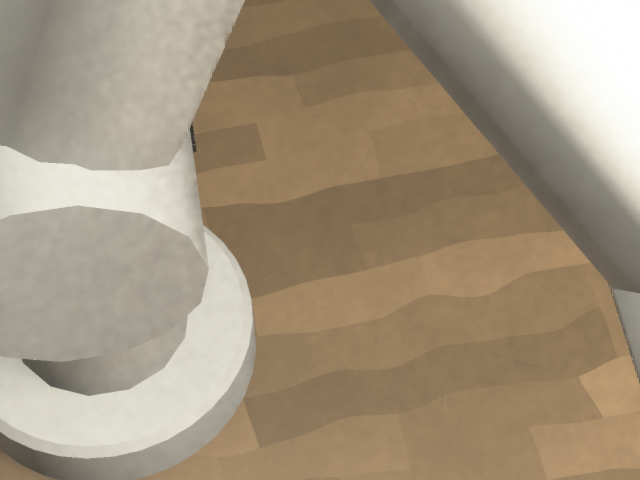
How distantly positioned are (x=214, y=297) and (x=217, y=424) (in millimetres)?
60

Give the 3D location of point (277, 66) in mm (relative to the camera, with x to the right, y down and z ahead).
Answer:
(-24, -96, 847)

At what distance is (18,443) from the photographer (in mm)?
688

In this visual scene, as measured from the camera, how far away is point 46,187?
1.808 ft

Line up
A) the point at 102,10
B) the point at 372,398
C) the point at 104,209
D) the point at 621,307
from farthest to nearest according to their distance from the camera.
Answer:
1. the point at 372,398
2. the point at 104,209
3. the point at 102,10
4. the point at 621,307

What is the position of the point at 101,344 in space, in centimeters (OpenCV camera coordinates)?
(-8.9, 4.3, 62.6)

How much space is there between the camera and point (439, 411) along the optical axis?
2.378ft

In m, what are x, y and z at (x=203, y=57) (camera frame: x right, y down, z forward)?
(-0.041, -0.063, 0.532)

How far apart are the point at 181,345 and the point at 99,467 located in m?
0.067

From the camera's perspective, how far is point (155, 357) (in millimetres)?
690

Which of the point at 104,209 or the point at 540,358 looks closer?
the point at 104,209

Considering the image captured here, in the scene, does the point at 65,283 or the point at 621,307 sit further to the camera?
the point at 65,283

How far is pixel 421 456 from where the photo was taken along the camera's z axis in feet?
2.336

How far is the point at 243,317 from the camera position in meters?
0.716

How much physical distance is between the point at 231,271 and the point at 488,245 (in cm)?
13.7

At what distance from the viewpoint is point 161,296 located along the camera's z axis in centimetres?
60.3

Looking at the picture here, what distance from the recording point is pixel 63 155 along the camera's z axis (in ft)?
1.815

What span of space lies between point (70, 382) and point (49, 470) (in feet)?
0.146

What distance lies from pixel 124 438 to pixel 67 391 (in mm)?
37

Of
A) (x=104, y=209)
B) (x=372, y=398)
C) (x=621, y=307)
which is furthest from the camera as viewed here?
(x=372, y=398)

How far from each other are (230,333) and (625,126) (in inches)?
13.85

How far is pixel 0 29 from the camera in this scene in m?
0.537
